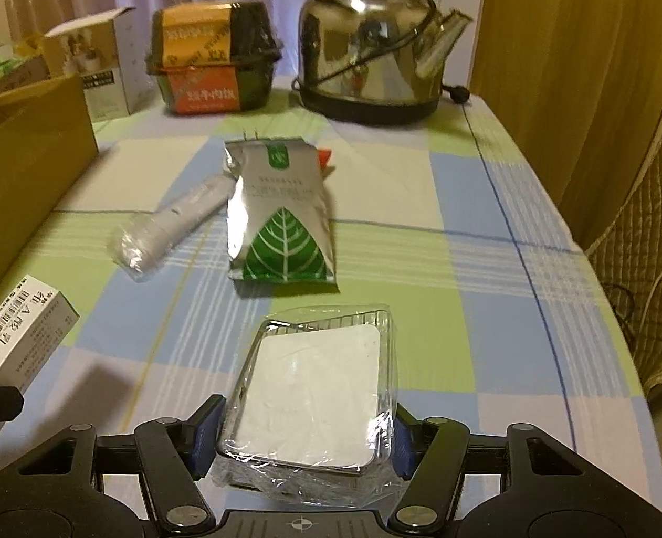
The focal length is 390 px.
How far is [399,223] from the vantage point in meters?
0.366

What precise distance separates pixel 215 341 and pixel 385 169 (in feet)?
0.926

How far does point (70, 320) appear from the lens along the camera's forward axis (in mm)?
180

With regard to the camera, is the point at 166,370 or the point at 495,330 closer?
the point at 166,370

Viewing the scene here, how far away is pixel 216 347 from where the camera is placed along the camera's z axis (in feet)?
0.837

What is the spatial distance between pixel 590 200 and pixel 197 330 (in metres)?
0.937

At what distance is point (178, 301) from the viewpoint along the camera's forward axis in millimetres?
284

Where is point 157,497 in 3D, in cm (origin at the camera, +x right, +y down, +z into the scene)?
(-3.1, 4.0, 5.7)

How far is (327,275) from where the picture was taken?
303mm

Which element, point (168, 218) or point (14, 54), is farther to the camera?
point (14, 54)

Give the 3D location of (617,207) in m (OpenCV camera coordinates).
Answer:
(0.730, -0.178, 0.797)

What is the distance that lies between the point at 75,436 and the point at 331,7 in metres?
0.552

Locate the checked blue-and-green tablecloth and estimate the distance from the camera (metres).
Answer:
[407,270], 0.321 metres

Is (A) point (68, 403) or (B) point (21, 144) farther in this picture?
(B) point (21, 144)

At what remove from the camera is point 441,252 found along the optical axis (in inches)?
13.41

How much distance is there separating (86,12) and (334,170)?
5.295 feet

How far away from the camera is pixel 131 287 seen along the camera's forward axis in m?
0.292

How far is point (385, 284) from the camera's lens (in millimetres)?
308
